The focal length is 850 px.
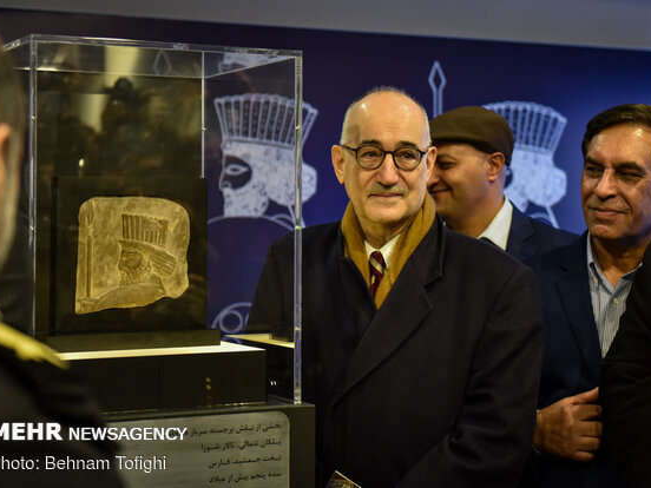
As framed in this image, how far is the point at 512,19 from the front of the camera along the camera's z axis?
151 inches

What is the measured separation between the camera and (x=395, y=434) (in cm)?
181

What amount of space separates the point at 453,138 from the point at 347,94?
0.69 m

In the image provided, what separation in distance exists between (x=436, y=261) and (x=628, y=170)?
684 millimetres

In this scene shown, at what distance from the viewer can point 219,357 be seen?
156 centimetres

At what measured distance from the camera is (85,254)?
5.02ft

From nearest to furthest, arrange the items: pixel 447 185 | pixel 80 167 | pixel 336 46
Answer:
pixel 80 167 < pixel 447 185 < pixel 336 46

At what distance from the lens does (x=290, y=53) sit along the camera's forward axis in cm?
167

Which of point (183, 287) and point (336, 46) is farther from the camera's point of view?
point (336, 46)

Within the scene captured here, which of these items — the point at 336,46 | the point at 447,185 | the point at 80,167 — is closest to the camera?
the point at 80,167

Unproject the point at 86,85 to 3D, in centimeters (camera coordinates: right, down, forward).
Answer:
(-44, -29, 157)

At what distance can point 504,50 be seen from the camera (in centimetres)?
363

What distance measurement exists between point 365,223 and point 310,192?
4.58 feet

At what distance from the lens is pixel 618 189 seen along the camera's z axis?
88.9 inches

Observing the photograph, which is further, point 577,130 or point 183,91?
point 577,130

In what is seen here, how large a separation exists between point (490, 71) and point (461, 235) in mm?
1768

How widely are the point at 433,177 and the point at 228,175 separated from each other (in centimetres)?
136

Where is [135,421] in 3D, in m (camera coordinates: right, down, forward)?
(-0.33, 0.31, 1.46)

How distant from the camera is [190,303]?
1608 millimetres

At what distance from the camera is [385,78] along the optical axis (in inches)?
136

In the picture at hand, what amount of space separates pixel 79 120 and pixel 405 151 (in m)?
0.78

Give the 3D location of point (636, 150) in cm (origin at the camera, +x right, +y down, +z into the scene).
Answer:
(83, -25, 227)

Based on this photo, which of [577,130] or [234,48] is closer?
[234,48]
